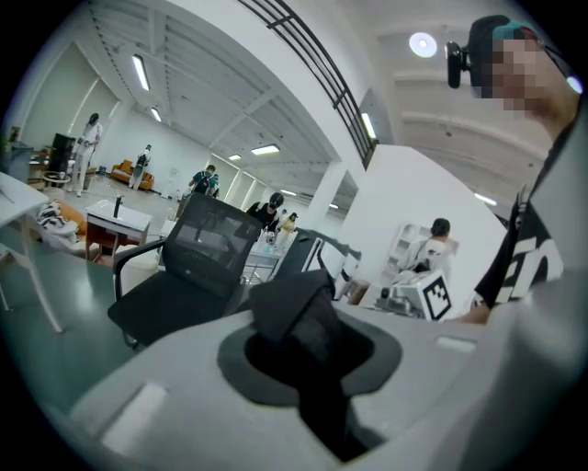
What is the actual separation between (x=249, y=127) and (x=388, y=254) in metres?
4.098

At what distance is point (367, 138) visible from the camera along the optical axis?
2.882 metres

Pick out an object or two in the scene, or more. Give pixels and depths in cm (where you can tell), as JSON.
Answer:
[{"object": "bag", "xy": [299, 316]}, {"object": "chair", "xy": [179, 275], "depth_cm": 67.2}]

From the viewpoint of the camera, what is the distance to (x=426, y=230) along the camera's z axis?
6.055 ft

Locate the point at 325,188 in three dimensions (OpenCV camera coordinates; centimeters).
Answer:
(46.5, -81.3, 239.2)

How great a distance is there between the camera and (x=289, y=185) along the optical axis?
17.749 ft

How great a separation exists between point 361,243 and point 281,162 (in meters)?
3.535

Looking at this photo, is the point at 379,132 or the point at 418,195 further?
the point at 379,132

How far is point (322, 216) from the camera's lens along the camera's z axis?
8.086 feet

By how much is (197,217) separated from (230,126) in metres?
3.282

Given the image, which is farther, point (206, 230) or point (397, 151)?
point (397, 151)

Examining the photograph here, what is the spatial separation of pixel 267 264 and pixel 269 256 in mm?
156

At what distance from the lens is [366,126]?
8.736 feet

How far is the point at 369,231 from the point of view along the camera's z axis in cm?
259.1

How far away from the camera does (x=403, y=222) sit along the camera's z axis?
2220 mm

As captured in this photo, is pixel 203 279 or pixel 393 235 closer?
pixel 203 279

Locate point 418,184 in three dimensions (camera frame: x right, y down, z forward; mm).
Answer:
(2405, -996, 2218)

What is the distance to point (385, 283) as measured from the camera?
202.1 cm
